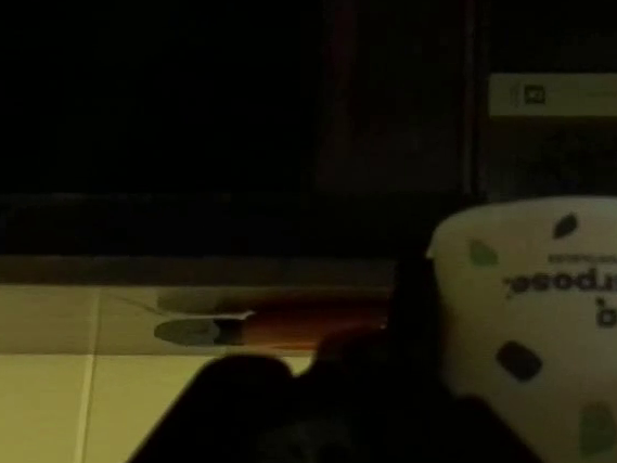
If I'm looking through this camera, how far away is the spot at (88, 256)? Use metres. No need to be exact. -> about 0.21m
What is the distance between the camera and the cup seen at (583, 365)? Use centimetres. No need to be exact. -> about 13cm
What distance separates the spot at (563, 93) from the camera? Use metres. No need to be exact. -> about 0.37m
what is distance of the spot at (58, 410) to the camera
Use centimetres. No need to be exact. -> about 47cm
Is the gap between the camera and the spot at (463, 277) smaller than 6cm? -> no
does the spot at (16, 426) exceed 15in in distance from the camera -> yes
